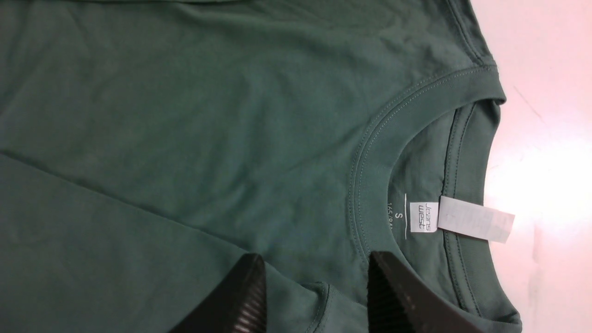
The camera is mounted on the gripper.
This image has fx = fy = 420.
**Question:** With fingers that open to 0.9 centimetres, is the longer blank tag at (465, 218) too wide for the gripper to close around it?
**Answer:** yes

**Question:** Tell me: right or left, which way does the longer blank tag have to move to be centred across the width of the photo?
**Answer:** left

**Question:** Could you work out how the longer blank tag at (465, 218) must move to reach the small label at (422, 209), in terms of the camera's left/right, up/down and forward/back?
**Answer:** left 2.8 centimetres / up 0.5 centimetres / forward 0.2 centimetres

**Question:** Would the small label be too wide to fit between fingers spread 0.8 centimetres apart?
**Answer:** yes

